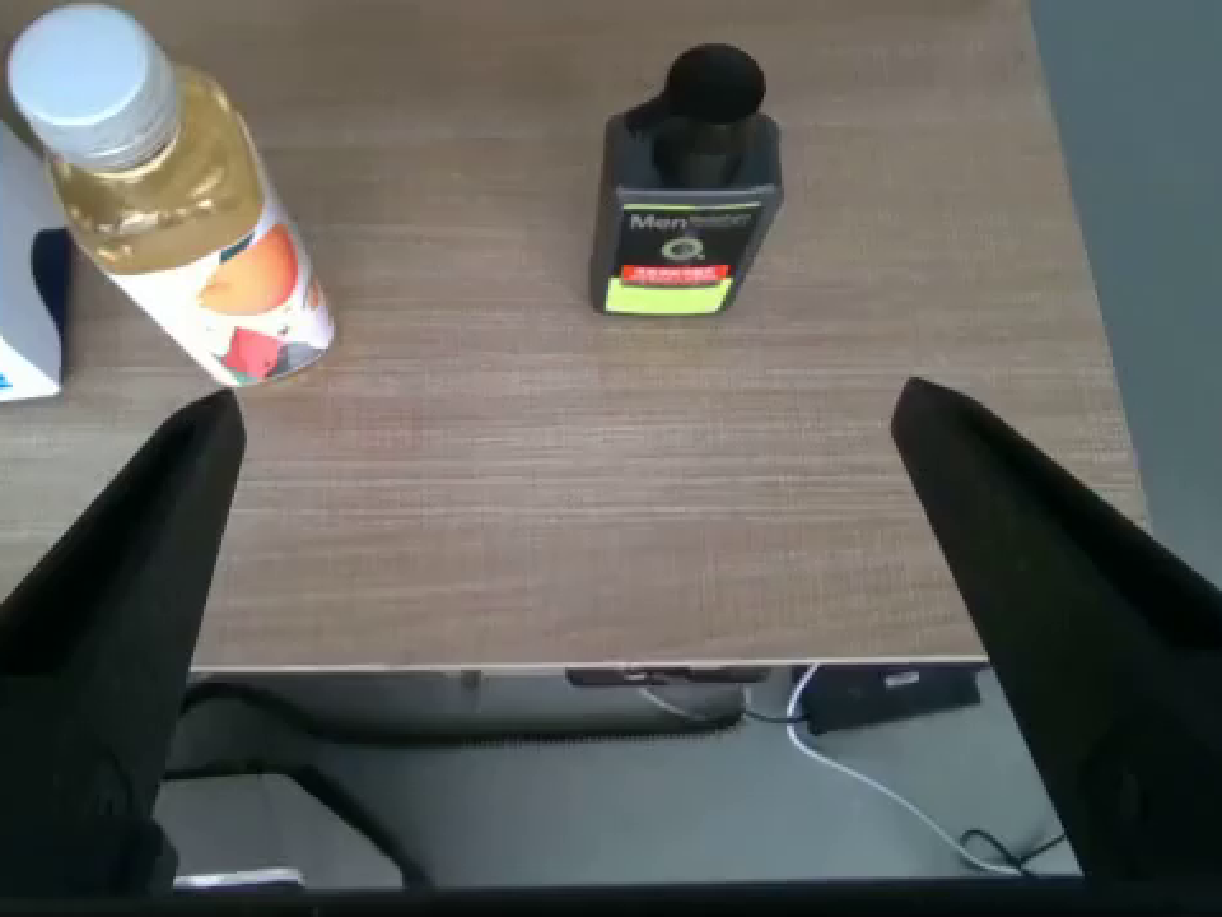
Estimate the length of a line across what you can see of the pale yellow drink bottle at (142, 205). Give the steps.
Actual span ≈ 6.0 cm
Edge pixels: (75, 239), (256, 150)
Span in pixels = √((256 − 75)² + (239 − 150)²) = 202 px
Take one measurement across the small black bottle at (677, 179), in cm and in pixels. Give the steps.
Actual span ≈ 6.1 cm
Edge pixels: (602, 179), (780, 179)
Span in pixels = 780 − 602 = 178 px
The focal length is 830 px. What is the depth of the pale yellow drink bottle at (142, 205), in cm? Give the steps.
Distance = focal length × actual span ÷ span in pixels = 830 × 6.0 ÷ 202 = 24.7 cm
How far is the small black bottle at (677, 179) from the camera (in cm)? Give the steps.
Distance = focal length × actual span ÷ span in pixels = 830 × 6.1 ÷ 178 = 28.4 cm
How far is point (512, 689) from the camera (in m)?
1.08
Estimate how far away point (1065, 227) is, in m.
0.39
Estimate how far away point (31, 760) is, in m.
0.07
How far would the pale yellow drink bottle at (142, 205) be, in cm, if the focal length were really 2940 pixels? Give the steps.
Distance = focal length × actual span ÷ span in pixels = 2940 × 6.0 ÷ 202 = 87.3 cm
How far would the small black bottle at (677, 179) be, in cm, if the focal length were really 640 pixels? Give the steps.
Distance = focal length × actual span ÷ span in pixels = 640 × 6.1 ÷ 178 = 21.9 cm
